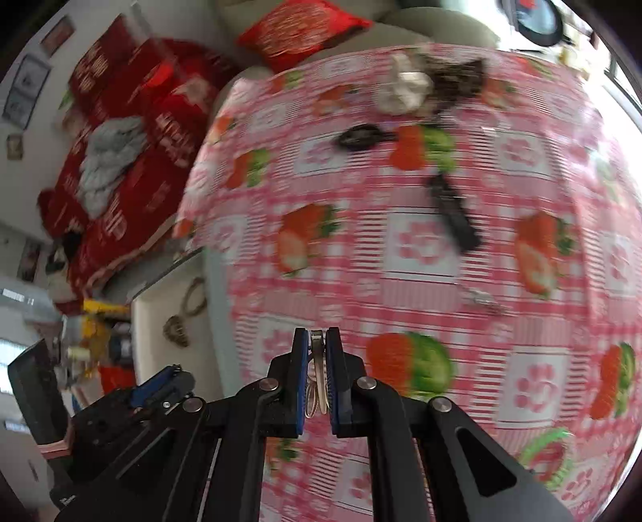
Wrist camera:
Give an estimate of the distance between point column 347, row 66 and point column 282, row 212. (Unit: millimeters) 329 millimeters.
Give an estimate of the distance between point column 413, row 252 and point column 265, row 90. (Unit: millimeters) 472 millimeters.
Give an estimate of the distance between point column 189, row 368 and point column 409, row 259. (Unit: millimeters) 303 millimeters.
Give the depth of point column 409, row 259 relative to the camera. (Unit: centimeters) 21.4 centimeters.
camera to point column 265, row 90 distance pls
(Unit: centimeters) 41.9 centimeters.
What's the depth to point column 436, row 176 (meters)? 0.200 meters.
